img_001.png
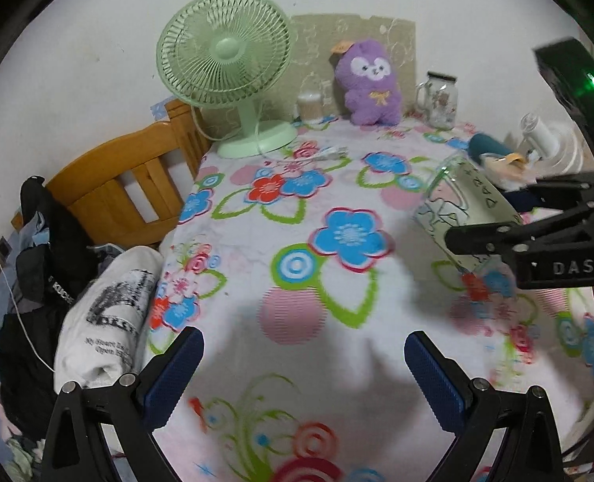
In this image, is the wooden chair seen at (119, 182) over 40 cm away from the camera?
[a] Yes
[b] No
a
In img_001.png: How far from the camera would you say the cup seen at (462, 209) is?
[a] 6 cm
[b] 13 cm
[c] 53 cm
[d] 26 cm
b
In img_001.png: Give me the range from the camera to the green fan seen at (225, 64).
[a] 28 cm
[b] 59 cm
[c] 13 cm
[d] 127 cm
a
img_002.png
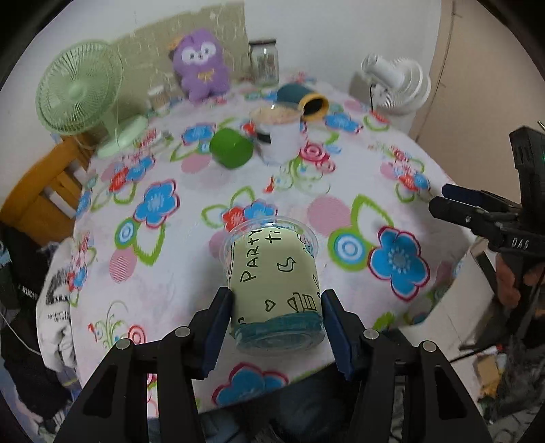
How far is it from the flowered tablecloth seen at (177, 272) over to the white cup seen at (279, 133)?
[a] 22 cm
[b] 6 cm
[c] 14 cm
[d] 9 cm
a
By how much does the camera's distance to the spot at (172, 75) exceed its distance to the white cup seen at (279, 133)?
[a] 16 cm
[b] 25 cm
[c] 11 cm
a
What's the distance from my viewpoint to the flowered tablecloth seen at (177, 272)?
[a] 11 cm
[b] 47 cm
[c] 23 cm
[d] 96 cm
c
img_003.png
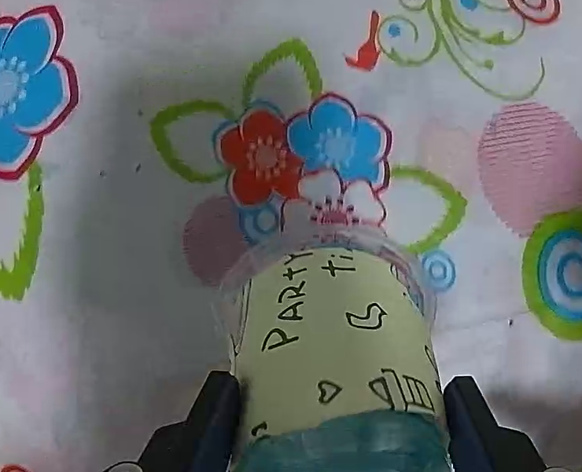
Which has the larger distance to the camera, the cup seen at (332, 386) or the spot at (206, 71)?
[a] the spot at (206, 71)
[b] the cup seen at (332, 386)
a
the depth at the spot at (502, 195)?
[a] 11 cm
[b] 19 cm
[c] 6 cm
b
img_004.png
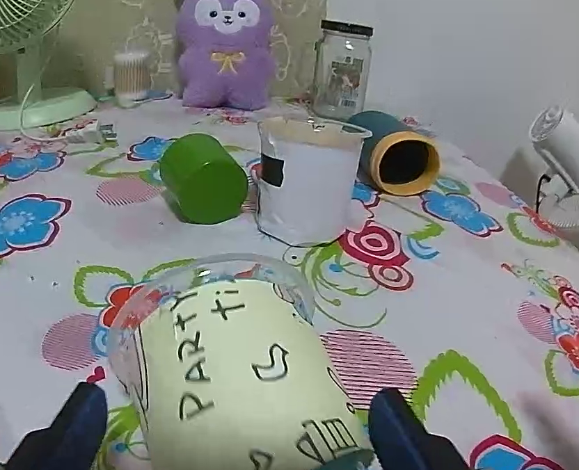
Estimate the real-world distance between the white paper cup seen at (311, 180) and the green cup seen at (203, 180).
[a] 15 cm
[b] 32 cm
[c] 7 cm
c
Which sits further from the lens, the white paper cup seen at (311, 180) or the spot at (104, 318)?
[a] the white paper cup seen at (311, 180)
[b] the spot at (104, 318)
a
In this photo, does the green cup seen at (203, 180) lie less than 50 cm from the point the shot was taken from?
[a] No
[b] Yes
b
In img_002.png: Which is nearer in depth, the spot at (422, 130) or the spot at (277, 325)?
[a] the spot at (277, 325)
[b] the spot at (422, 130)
a
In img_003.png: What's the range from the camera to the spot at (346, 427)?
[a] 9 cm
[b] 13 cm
a
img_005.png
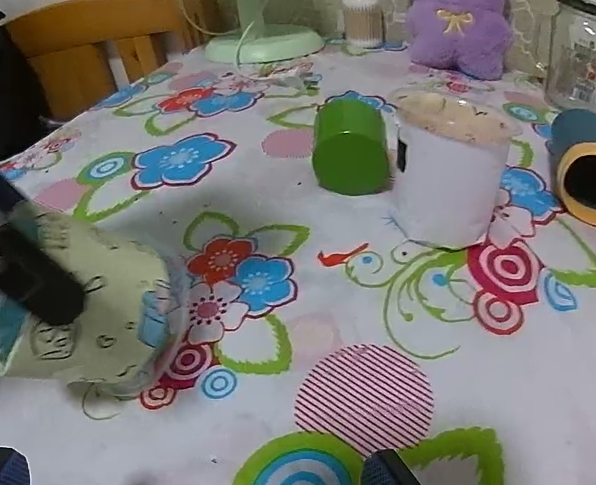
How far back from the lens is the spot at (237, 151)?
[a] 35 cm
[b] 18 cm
a
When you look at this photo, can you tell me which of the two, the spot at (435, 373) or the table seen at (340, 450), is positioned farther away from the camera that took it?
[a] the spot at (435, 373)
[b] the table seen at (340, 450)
a
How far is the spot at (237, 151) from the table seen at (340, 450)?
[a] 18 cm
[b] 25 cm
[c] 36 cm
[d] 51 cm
b
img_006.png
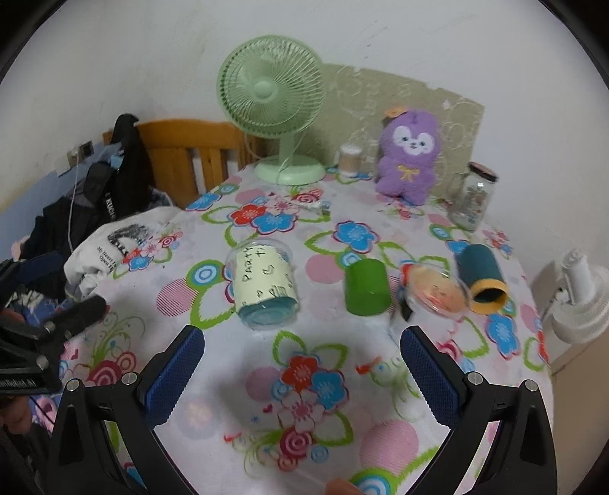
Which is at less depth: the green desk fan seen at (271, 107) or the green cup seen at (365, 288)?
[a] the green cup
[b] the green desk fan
a
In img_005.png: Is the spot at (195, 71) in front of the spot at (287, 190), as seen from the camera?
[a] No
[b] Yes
a
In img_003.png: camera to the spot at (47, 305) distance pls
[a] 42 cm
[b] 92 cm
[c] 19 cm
c
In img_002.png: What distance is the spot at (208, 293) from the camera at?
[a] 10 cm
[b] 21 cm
b
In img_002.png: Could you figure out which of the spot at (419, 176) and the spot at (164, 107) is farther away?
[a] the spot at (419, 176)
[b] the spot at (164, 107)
b
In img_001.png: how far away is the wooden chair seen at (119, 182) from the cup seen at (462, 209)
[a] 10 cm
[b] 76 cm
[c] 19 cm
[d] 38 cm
b
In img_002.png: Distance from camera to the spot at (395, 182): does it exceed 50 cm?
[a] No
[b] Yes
a
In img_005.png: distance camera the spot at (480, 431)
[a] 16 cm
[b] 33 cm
a
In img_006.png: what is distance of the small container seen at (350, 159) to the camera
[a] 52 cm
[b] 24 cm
a
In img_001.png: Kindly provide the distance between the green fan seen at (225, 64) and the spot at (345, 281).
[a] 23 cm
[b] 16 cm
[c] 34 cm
c
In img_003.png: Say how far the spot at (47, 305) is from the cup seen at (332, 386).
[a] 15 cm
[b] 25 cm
a
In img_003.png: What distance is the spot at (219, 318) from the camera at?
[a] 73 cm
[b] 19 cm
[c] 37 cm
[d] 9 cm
b
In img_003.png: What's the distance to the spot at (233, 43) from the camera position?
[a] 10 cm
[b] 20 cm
b
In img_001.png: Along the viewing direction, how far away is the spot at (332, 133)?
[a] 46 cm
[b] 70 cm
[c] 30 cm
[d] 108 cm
a
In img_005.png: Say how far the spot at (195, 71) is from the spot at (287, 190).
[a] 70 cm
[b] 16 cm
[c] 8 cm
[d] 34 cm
d
